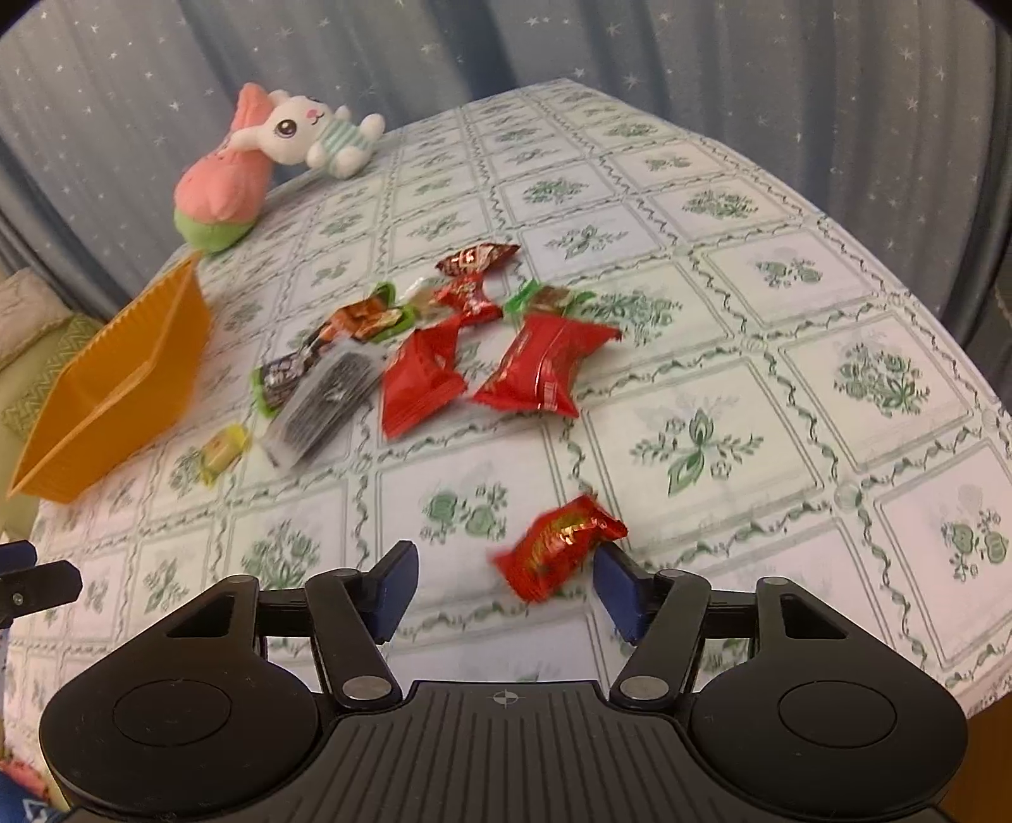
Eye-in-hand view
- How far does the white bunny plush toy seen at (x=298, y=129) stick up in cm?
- 13.1 centimetres
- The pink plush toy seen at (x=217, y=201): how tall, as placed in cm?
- 16.7 centimetres
